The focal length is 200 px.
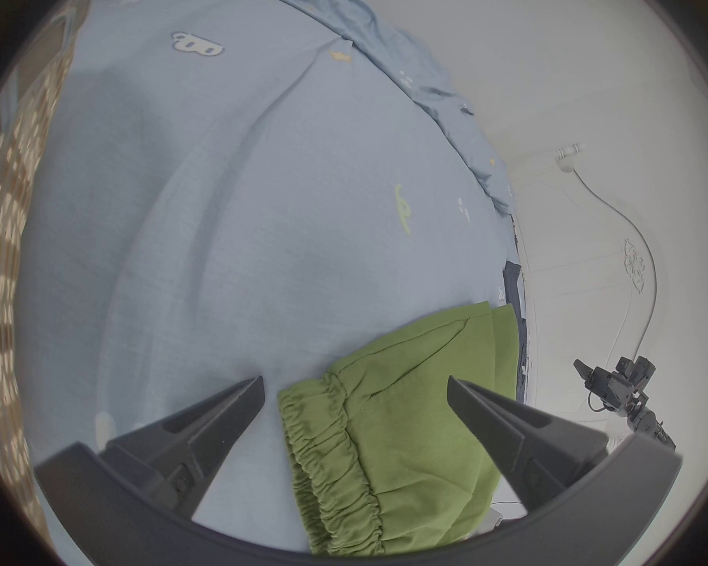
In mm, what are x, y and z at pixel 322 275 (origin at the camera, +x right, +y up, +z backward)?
(-17, 4, -111)

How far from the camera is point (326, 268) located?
4.48 inches

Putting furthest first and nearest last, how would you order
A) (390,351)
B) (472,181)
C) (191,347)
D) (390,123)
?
1. (472,181)
2. (390,123)
3. (390,351)
4. (191,347)

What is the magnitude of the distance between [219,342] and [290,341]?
0.03 m

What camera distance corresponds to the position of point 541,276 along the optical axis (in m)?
0.72

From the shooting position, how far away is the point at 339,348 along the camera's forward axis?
11.0cm

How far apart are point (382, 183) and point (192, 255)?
154 mm

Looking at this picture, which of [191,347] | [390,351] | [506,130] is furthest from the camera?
[506,130]

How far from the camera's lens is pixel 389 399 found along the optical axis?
0.360ft

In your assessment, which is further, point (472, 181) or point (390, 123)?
point (472, 181)

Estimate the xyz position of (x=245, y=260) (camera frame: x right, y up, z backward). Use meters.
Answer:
(-0.050, 0.010, -0.085)

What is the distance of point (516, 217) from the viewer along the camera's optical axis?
0.87 m

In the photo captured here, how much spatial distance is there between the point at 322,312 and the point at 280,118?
0.13 metres

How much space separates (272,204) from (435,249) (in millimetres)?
169

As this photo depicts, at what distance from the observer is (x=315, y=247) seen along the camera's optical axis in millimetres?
111

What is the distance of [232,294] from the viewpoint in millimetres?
79

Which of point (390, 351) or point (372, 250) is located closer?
point (390, 351)

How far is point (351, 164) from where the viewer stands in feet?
0.48

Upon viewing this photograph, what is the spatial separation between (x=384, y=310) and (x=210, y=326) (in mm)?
104

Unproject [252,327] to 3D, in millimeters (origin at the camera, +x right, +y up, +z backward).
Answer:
(-45, -20, -82)

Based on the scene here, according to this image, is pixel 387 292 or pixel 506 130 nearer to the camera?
pixel 387 292

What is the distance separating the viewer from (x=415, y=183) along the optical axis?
0.21 m

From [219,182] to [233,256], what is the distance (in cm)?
3.9
